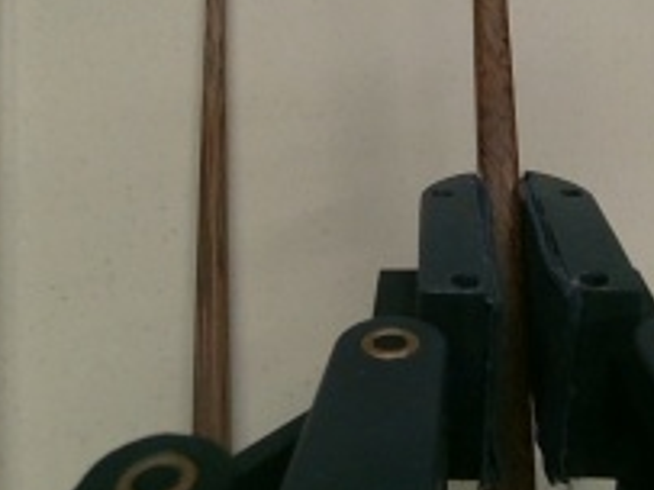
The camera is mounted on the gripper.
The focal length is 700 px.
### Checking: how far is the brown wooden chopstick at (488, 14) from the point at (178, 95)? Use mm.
Somewhere around 79 millimetres.

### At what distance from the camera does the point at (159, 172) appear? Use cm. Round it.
Somewhere near 15 centimetres.

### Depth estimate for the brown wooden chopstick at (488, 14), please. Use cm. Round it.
I'd estimate 11 centimetres.

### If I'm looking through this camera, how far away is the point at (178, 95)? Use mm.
It's about 162 millimetres away.

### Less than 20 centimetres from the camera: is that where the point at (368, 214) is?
yes

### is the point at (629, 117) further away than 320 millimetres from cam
no

